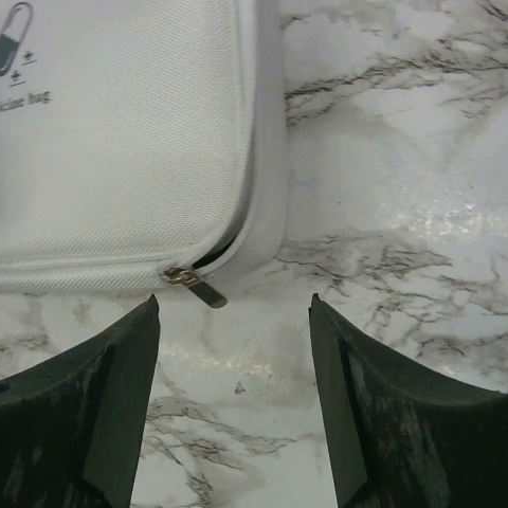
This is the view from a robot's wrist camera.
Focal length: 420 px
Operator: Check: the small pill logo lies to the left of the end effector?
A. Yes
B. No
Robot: A
